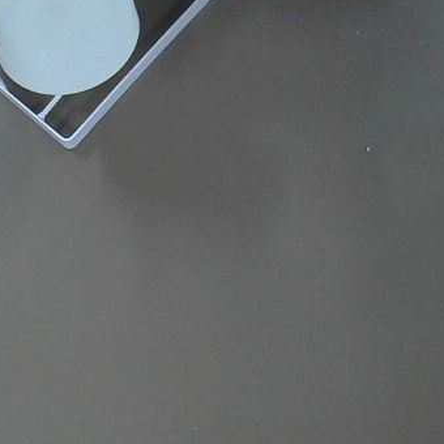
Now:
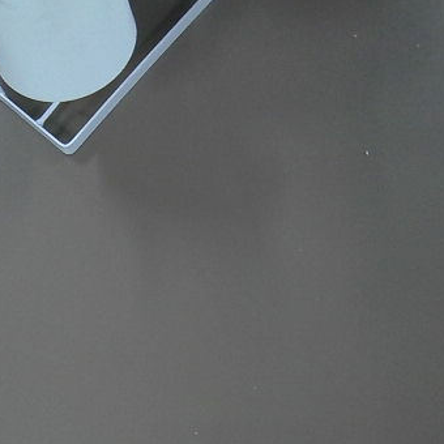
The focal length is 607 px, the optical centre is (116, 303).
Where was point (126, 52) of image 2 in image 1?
[128, 46]
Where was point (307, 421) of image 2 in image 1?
[307, 416]
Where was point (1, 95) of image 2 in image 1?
[3, 89]
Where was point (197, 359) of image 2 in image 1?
[198, 355]
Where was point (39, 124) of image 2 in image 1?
[41, 118]
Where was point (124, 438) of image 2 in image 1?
[124, 433]
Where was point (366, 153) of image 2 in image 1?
[367, 149]
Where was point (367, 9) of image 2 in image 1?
[369, 6]
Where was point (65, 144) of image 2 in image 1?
[67, 138]
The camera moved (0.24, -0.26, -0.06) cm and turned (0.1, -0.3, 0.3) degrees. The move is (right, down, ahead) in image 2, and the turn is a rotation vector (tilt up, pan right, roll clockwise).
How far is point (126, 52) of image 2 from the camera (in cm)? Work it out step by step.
In image 1: (128, 46)
Lens distortion: small
With the camera's turn undone = (128, 46) rotated by (-0.1, 0.3, -0.3) degrees = (130, 47)
Shift in y = 47 − 52 = -5 px, too small to triangulate
Depth by eye ≈ 30.4 cm
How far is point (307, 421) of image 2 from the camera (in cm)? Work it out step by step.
In image 1: (307, 416)
Lens distortion: small
With the camera's turn undone = (307, 416) rotated by (-0.1, 0.3, -0.3) degrees = (311, 416)
Shift in y = 416 − 421 = -5 px, too small to triangulate
Depth by eye ≈ 36.2 cm
